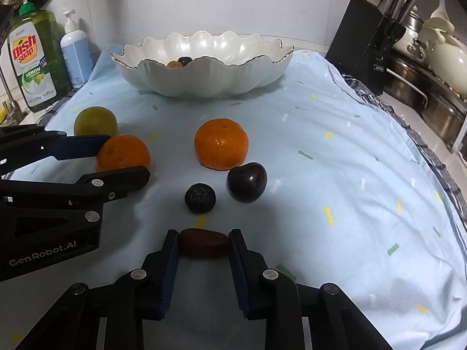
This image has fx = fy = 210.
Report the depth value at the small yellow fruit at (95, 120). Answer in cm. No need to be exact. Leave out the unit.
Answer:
17
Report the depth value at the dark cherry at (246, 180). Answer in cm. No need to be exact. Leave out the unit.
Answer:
14
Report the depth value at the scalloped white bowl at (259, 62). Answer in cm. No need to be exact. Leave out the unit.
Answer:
19
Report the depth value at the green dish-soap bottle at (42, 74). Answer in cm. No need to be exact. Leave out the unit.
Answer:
27
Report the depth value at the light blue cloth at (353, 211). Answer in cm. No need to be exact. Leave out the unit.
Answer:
13
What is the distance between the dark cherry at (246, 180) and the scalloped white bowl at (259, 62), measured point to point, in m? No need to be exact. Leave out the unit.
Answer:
0.14
